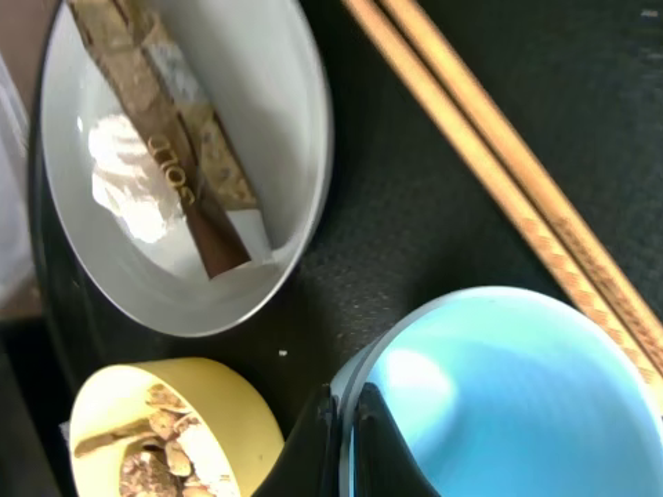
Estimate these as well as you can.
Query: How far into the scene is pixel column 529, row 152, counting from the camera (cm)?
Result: 14cm
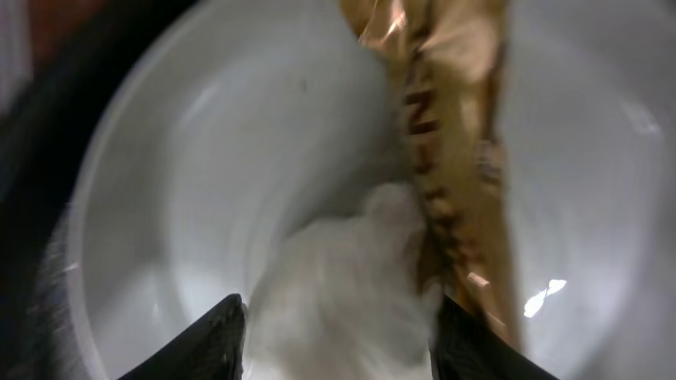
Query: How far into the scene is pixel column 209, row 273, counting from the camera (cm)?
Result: 12cm
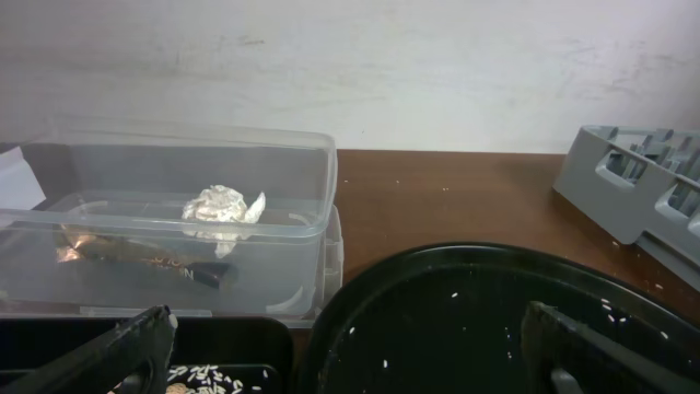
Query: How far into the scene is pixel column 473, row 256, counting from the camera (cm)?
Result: 37cm
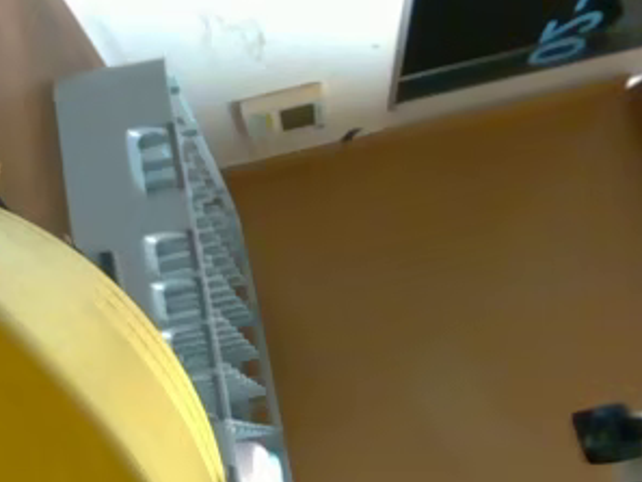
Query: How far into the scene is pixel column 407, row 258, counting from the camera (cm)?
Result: 118cm
